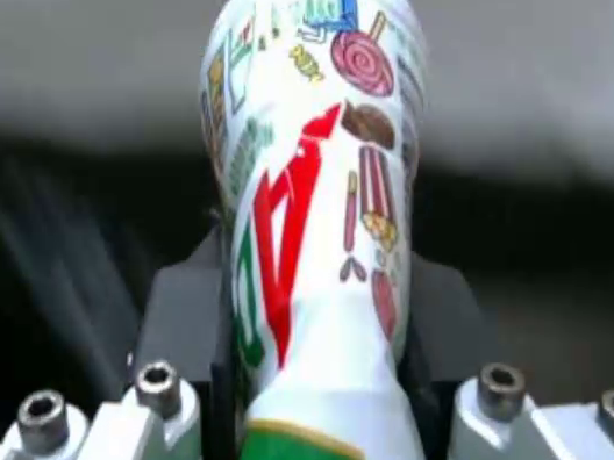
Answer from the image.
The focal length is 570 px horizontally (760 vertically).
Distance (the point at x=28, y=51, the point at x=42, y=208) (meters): 0.105
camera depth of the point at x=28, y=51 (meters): 0.410
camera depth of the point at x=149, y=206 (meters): 0.483
